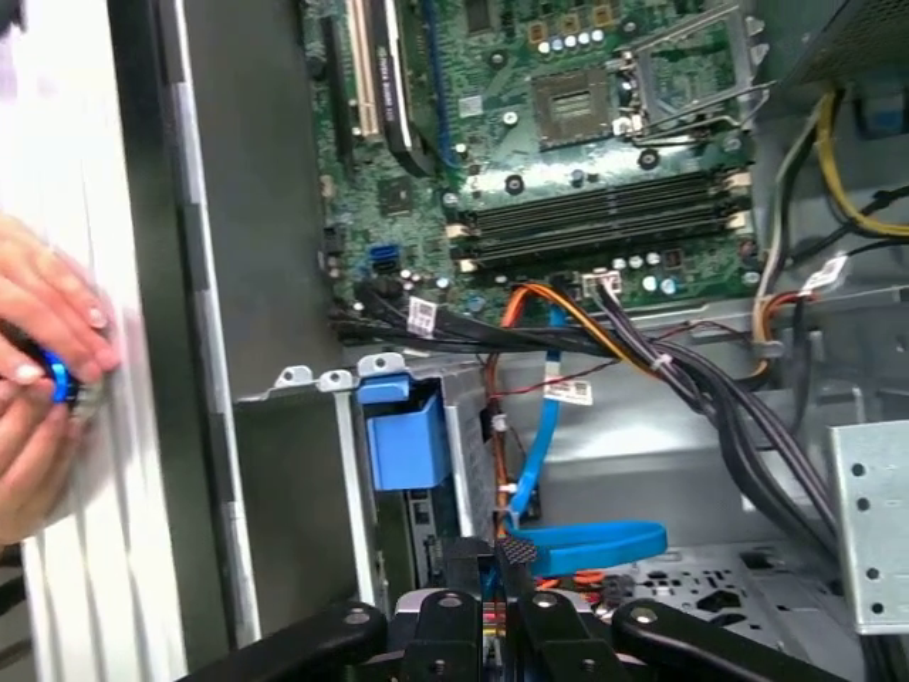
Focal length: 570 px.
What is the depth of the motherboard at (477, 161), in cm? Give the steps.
True size ≈ 25.0 cm
Edge pixels: (318, 161), (750, 161)
Size in pixels = 750 - 318 = 432 px
Distance = focal length × true size / size in pixels = 570 × 25.0 / 432 = 33.0 cm
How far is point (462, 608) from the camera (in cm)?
11.2
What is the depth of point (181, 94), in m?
0.203
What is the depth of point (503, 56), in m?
0.328
